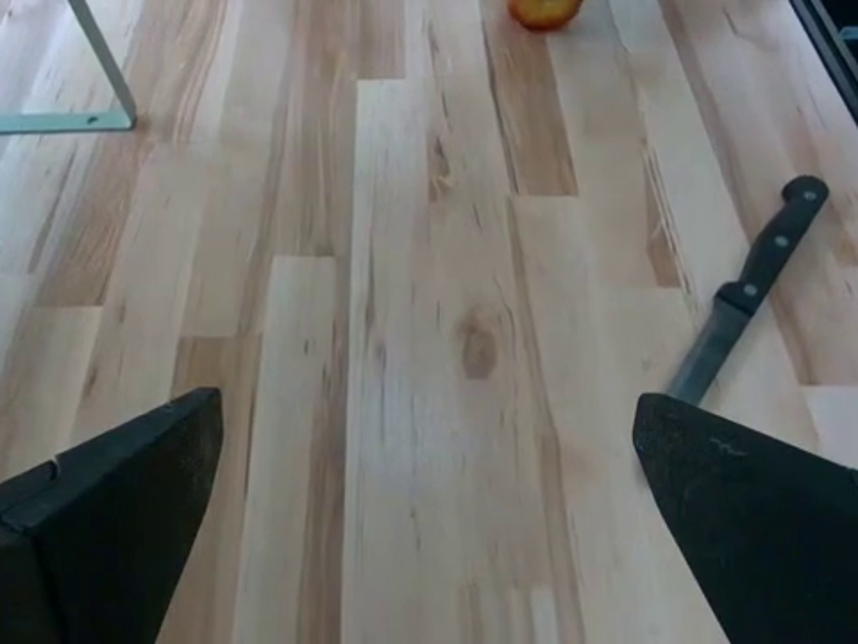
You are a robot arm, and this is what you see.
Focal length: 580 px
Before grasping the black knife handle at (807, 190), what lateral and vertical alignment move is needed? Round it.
To aim the arm at the black knife handle at (807, 190), jog it 23 cm to the right and 2 cm up.
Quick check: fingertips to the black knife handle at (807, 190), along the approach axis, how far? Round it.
The fingertips would draw even with the black knife handle at (807, 190) after a forward move of 24 cm.
